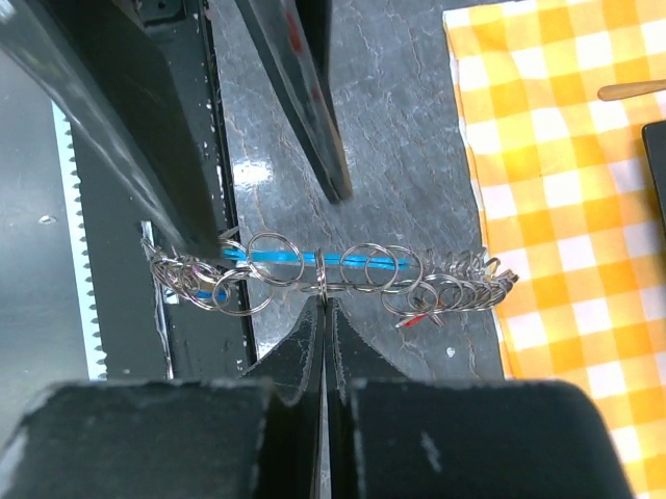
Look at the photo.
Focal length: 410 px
The spot at pixel column 240, row 153 is how far from the camera? Use cm. Say it as you would aloud. Thirty-two centimetres
How far apart, point to point, are the spot at pixel column 523, row 117 and the spot at pixel column 388, row 142? Use cm. Say it as you would aloud. Ten centimetres
Give an estimate of the distance between the spot at pixel column 240, row 153 and the spot at pixel column 392, row 200. Use cm. Say it as you would aloud. Thirteen centimetres
Not the pixel distance, the real one: how far is the spot at pixel column 498, row 142 from the spot at pixel column 618, row 45? Use cm. Say it as you would aloud. Twelve centimetres
how about the spot at pixel column 618, row 45, is it farther than 58 centimetres from the camera
Yes or no? No
Along the viewing direction, how far away is the spot at pixel column 388, row 142? Use cm. Say it as you would aloud. Thirty-two centimetres
Range to the spot at pixel column 523, row 117? Use cm. Say it as you would aloud. Thirty-one centimetres
